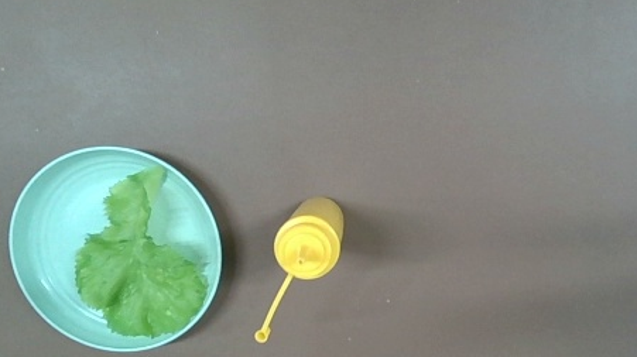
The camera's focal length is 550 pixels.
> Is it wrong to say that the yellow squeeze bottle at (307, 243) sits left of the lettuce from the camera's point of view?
Yes.
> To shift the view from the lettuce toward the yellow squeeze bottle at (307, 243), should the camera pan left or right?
Right.
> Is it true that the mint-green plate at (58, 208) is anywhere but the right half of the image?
Yes.
